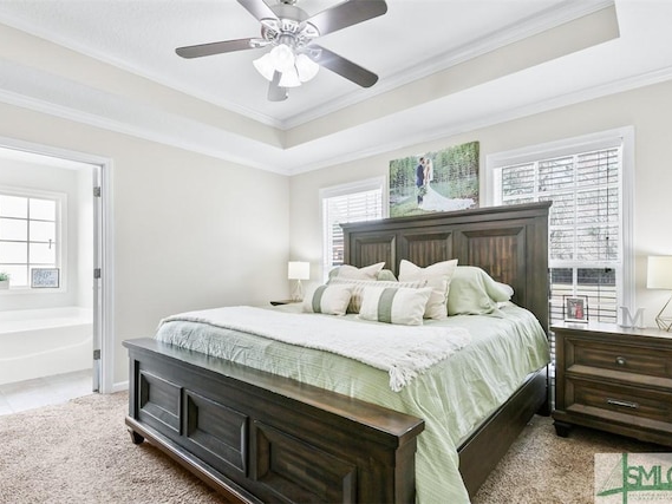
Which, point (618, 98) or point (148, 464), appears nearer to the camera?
point (148, 464)

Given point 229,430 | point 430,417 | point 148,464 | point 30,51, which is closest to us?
point 430,417

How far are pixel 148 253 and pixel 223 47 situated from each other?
2299 millimetres

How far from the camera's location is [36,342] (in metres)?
4.19

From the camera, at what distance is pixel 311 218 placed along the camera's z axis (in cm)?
493

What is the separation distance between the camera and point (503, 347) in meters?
2.12

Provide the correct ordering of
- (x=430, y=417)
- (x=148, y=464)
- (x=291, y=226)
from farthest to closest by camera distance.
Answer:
1. (x=291, y=226)
2. (x=148, y=464)
3. (x=430, y=417)

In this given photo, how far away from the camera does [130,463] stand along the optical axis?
2185 mm

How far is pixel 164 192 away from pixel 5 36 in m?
1.67

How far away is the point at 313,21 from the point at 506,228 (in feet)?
7.12

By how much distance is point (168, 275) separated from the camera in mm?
3869

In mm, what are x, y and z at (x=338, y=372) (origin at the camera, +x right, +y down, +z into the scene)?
(9, 489, 1519)

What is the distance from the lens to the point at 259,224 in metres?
4.78

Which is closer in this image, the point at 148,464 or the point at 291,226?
the point at 148,464

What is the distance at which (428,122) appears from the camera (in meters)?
3.50

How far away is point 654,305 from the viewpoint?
2580 mm

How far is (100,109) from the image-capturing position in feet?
10.6

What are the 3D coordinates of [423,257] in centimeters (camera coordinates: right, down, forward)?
(84, 6, 360)

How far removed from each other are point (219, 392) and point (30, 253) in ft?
17.5

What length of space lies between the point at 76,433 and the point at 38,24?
9.14ft

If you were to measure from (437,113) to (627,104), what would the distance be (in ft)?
4.51

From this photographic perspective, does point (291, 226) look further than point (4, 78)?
Yes

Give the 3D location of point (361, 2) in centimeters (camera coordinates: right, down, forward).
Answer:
(12, -119, 179)
